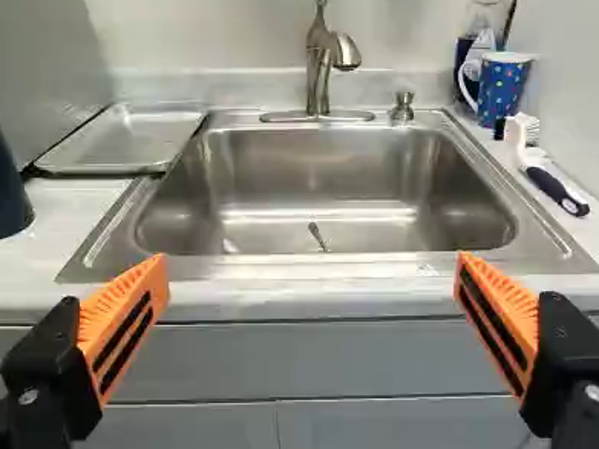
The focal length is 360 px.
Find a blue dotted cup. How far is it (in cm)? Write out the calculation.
Location: (503, 77)
Edges: (478, 123), (500, 53)
Span in the image = sqrt((500 - 478)^2 + (123 - 53)^2) = 73 px
Real span: about 13.5 cm
Distance from the camera = focal length * real span / span in the image = 360 * 13.5 / 73 = 66.6 cm
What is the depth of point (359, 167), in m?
0.78
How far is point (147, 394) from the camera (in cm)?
44.7
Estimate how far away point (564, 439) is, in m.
0.09
